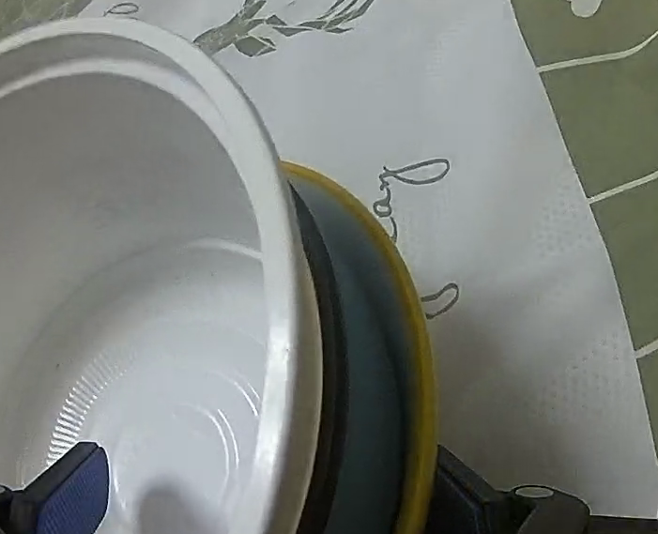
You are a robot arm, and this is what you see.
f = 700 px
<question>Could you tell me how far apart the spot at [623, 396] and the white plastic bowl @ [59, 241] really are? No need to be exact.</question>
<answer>13 cm</answer>
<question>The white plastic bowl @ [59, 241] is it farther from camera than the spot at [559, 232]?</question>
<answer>no</answer>
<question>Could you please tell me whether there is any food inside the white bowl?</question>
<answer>No, none is visible.</answer>
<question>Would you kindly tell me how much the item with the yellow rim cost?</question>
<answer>I'm sorry, but the photo can't show how much it cost.</answer>
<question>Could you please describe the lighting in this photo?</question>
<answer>Rather dim, with soft shadows.</answer>
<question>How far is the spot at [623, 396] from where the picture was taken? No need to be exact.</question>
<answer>14 cm</answer>
